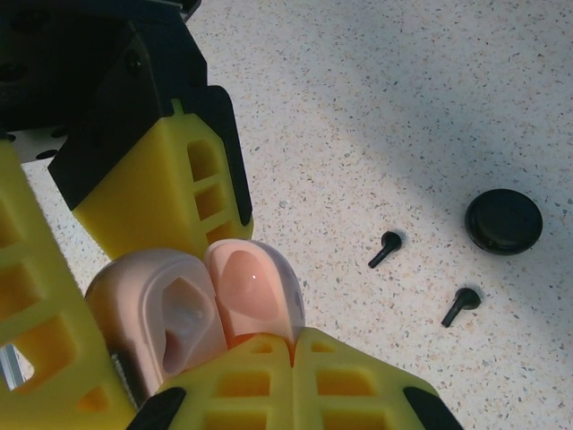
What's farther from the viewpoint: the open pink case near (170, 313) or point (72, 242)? point (72, 242)
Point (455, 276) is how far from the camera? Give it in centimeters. about 25.9 cm
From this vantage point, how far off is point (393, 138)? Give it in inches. about 12.0 in
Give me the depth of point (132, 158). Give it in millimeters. about 94 mm
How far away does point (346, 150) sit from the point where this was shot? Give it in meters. about 0.312 m
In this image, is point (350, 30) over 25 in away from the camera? no
